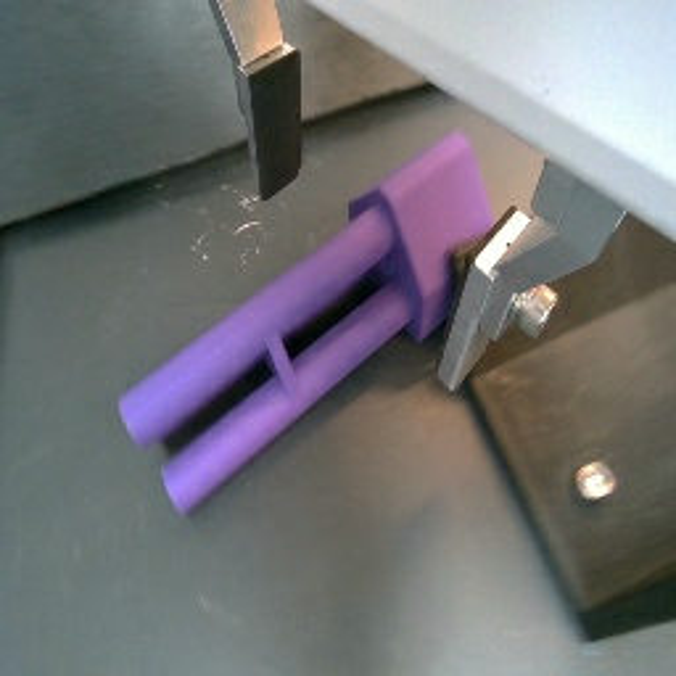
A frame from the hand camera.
closest between the spot at (x=167, y=373) and the spot at (x=109, y=268): The spot at (x=167, y=373).
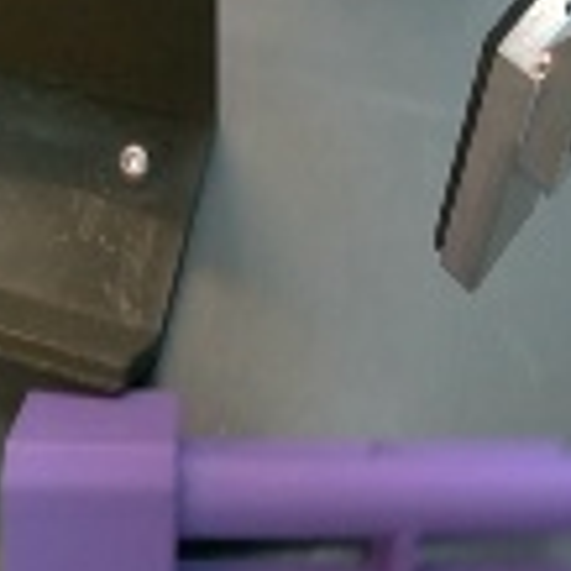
closest between the spot at (x=149, y=484) and the spot at (x=285, y=165): The spot at (x=149, y=484).
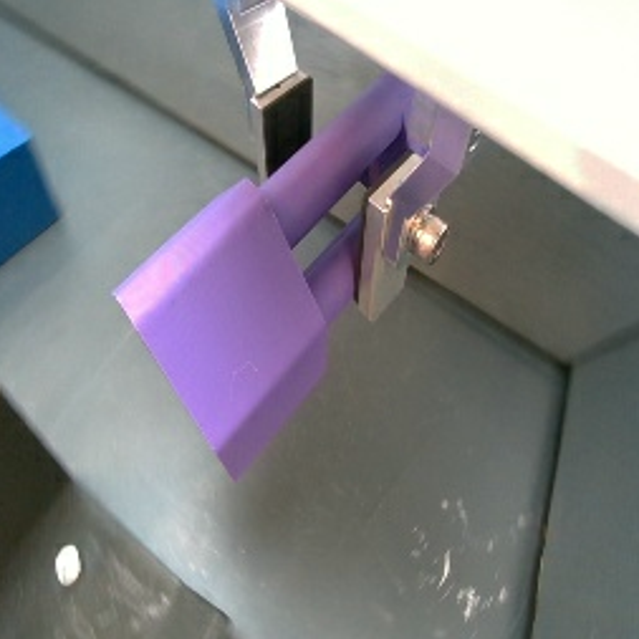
closest between the spot at (x=66, y=135) and the spot at (x=84, y=387): The spot at (x=84, y=387).
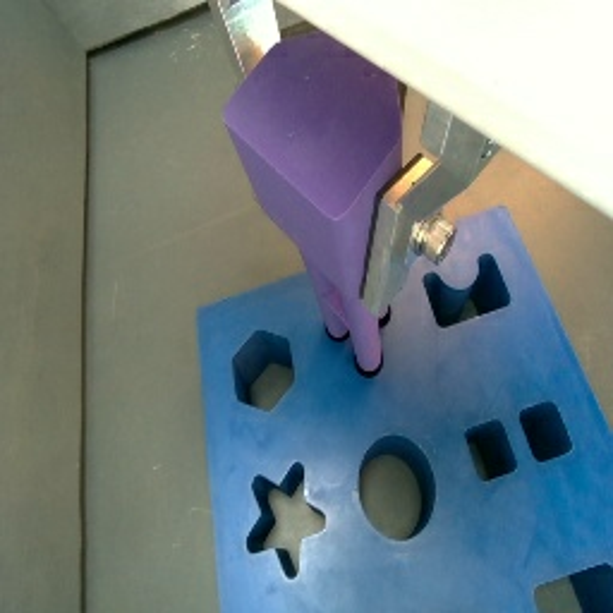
closest between the spot at (x=34, y=568) and the spot at (x=106, y=468): The spot at (x=34, y=568).
